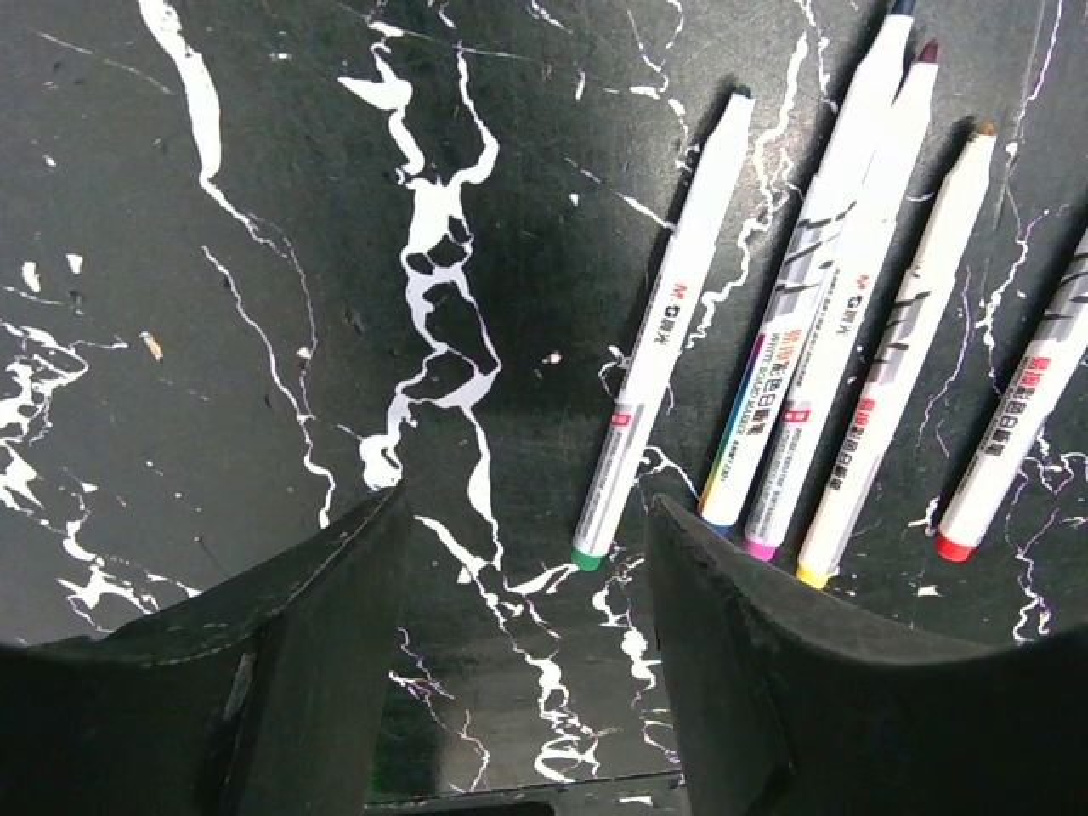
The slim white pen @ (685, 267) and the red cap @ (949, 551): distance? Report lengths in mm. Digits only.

123

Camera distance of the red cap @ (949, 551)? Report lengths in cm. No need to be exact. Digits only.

19

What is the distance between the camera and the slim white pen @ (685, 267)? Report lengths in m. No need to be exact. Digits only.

0.14

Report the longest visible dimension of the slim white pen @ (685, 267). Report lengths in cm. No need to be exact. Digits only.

13

